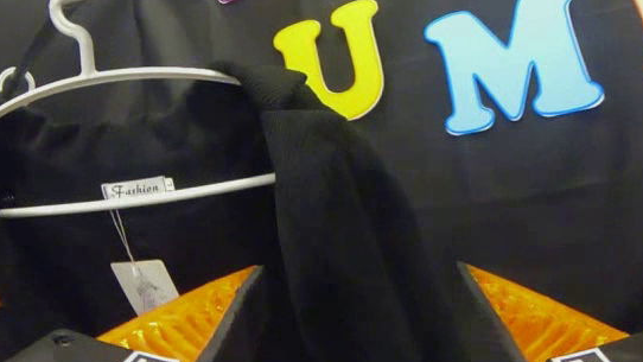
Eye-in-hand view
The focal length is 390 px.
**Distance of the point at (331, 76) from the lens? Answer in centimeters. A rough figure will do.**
That's 92 centimeters.

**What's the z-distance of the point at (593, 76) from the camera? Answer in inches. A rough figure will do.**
Close to 23 inches.

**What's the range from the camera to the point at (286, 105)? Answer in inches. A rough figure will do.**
The point at (286, 105) sits about 8 inches away.

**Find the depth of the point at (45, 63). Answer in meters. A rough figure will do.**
Roughly 1.06 meters from the viewpoint.

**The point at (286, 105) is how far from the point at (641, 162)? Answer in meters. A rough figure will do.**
The distance is about 0.76 meters.

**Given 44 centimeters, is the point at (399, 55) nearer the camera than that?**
no

